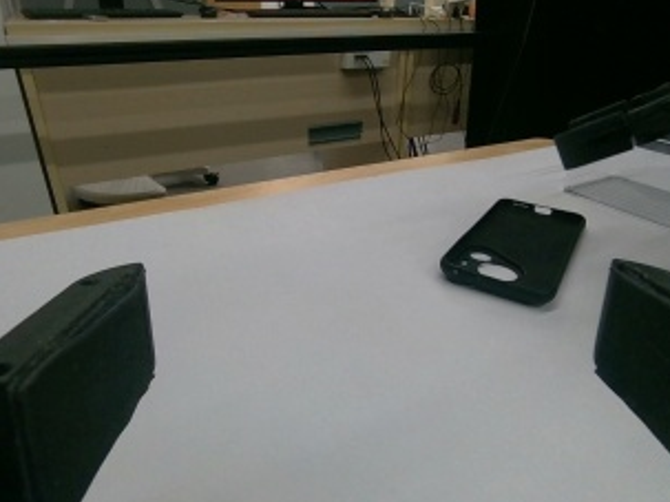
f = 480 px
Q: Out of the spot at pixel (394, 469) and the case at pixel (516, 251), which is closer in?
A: spot at pixel (394, 469)
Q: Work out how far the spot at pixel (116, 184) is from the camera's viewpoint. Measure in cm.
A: 188.7
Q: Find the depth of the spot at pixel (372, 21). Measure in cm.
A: 158.1
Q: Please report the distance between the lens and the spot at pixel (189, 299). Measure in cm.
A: 31.4
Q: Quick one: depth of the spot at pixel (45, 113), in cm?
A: 124.5
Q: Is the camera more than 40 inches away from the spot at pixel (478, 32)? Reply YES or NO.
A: YES
